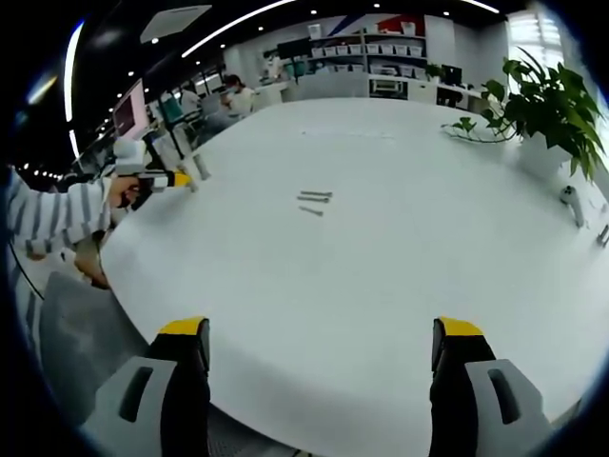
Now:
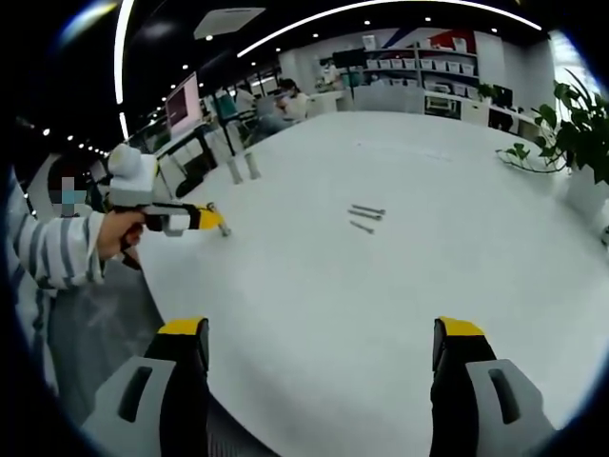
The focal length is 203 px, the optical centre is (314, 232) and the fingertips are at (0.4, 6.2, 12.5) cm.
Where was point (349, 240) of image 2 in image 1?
[299, 225]
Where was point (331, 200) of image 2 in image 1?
[279, 190]
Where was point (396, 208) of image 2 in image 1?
[345, 190]
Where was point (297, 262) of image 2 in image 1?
[252, 253]
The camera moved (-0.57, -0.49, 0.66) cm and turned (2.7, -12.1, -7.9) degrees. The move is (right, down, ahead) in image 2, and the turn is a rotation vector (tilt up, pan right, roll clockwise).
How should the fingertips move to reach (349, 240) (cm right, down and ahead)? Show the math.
Same point in image 1: (299, 225)
Lens distortion: small
With the camera's turn undone = (299, 225) rotated by (-2.7, 12.1, 7.9) degrees = (342, 236)
Disparity in x = 342 - 349 = -7 px, too small to triangulate
Depth by eye ≈ 25.6 cm
Right of the camera = (x - centre x) · depth / focal length = (349 - 314) · 25.6 / 203 = 4.4 cm
Down from the camera = (y - centre y) · depth / focal length = (240 - 232) · 25.6 / 203 = 1.0 cm
From the fingertips = (right, down, depth) - fingertips = (4.4, 1.0, 25.6) - (0.4, 6.2, 12.5) = (4.0, -5.2, 13.1) cm
Between the fingers? no
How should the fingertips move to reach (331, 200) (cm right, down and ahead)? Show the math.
Same point in image 1: (279, 190)
Lens distortion: small
With the camera's turn undone = (279, 190) rotated by (-2.7, 12.1, 7.9) degrees = (328, 199)
Disparity in x = 328 - 331 = -3 px, too small to triangulate
Depth by eye ≈ 33.2 cm
Right of the camera ≈ 2.9 cm
Down from the camera ≈ -5.4 cm
From the fingertips = (right, down, depth) - fingertips = (2.9, -5.4, 33.2) - (0.4, 6.2, 12.5) = (2.5, -11.6, 20.7) cm
Between the fingers? no
